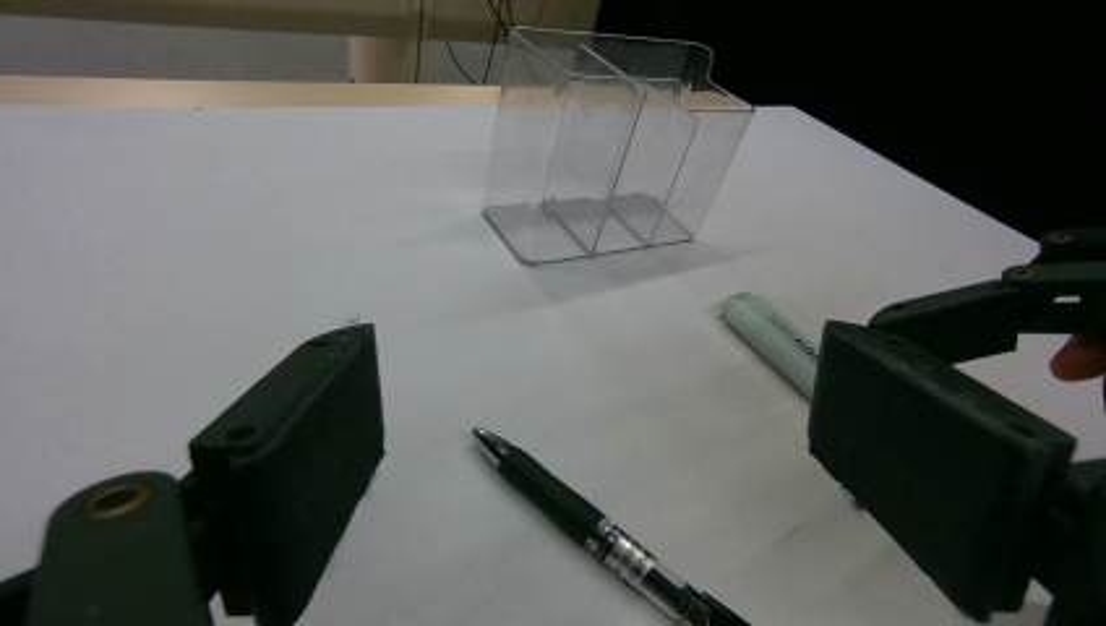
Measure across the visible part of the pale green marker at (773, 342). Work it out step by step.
Physical span ~ 2.3 cm
Edges: (762, 356), (792, 323)
Span in the image = sqrt((792 - 762)**2 + (356 - 323)**2) = 45 px
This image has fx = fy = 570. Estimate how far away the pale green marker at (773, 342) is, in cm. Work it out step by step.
Distance = focal length * physical span / span in the image = 570 * 2.3 / 45 = 29.1 cm
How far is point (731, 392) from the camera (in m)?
0.258
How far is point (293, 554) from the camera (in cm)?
7.0
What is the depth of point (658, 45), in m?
0.318
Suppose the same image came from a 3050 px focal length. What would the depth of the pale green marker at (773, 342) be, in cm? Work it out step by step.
Distance = focal length * physical span / span in the image = 3050 * 2.3 / 45 = 155.9 cm
